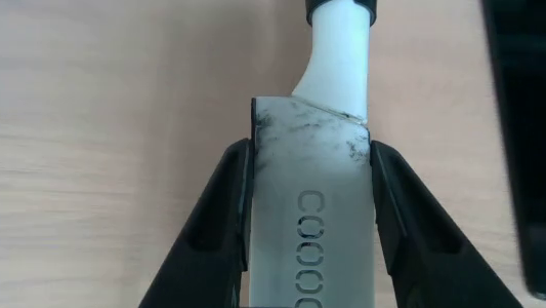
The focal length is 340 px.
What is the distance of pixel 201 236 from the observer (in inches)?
3.49

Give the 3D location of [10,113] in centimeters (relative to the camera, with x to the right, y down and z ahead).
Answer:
(-14.7, -2.3, 19.2)

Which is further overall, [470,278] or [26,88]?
[26,88]

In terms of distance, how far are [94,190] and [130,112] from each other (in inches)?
1.87

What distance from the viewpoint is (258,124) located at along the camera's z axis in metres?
0.13

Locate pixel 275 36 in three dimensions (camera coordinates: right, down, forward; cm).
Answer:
(0.1, -7.5, 21.6)

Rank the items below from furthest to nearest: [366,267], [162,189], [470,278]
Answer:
[162,189], [366,267], [470,278]

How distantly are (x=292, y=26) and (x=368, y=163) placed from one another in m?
0.13

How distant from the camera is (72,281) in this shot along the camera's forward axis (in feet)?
0.53

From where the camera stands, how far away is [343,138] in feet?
0.40

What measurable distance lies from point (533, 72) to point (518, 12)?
0.05m

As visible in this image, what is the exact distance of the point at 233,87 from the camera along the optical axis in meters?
0.20

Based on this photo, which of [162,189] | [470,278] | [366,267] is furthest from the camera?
[162,189]

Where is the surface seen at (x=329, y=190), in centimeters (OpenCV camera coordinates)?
(2.0, 1.3, 11.7)

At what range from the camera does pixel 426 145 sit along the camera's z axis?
191mm

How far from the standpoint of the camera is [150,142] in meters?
0.19

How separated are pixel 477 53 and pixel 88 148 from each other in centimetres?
24.4

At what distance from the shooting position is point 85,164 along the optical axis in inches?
7.19

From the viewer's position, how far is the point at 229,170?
0.11m

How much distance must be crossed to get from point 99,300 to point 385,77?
196mm

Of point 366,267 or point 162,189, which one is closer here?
point 366,267

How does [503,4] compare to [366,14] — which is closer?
[366,14]

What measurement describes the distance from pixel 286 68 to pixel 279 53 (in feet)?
0.04
